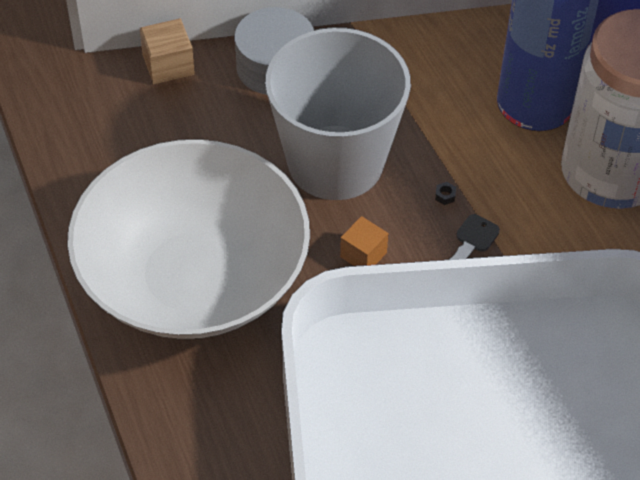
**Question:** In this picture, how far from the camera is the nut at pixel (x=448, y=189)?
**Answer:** Roughly 99.2 centimetres.

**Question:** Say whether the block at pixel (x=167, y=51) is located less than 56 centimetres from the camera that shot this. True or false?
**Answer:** False.

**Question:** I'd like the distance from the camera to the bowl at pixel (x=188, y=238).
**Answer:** 96.5 centimetres or so.

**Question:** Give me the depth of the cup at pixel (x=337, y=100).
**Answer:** It's 100.6 centimetres away.

